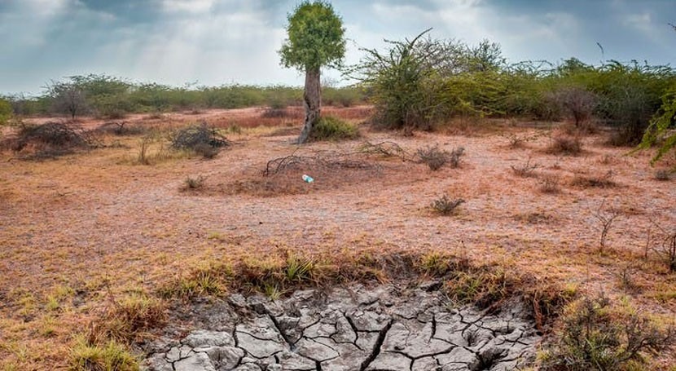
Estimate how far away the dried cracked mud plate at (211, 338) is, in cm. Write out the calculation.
Endpoints: (182, 340), (233, 337)
Real span: about 33.1 cm
Span in pixels = sqrt((233 - 182)^2 + (340 - 337)^2) = 51 px
Focal length: about 540 px
Depth = focal length * real span / span in pixels = 540 * 33.1 / 51 = 350.5 cm
